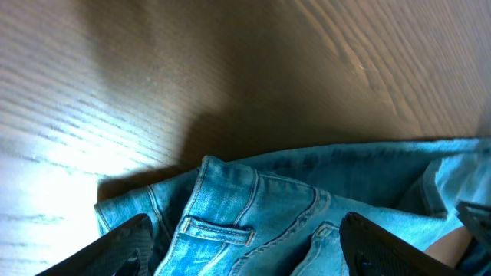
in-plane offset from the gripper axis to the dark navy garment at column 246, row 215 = Right by 1 millimeter, then down by 54 millimeters.
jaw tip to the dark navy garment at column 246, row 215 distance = 83 millimeters.
